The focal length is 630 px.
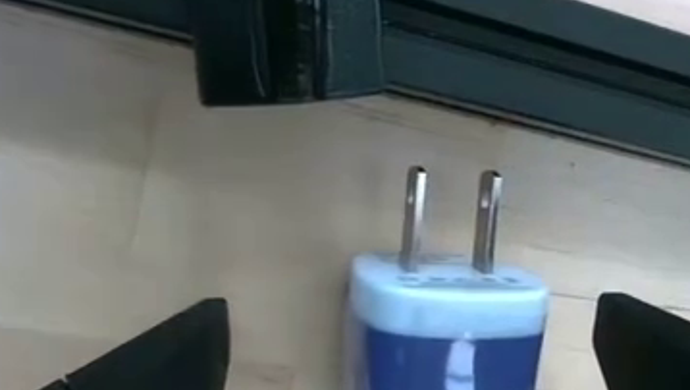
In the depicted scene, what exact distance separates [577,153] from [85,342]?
0.097 meters

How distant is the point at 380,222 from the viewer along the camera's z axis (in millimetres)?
116

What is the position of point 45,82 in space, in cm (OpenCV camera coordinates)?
(-4.9, -1.8, 10.5)

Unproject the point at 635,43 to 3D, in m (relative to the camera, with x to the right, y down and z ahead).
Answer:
(0.047, -0.025, 0.101)

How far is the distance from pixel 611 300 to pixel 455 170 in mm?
36

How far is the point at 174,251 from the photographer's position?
0.363 feet

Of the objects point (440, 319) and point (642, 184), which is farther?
point (642, 184)

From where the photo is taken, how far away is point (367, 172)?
0.376 ft

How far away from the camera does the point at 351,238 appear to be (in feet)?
0.379

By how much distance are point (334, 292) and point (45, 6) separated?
67 millimetres

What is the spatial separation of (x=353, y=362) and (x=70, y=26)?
7.1cm

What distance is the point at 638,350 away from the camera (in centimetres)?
9.1

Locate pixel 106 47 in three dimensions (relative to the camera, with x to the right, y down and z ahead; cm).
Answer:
(-3.9, -2.4, 10.5)

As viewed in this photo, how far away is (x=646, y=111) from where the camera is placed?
10.3 cm

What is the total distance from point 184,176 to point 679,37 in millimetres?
86

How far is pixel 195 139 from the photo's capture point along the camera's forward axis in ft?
0.359

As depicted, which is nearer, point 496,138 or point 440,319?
point 440,319

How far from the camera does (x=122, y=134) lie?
0.352 ft

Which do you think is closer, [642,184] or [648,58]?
[648,58]

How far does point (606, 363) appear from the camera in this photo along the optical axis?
0.102m

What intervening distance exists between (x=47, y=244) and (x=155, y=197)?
1.9 centimetres
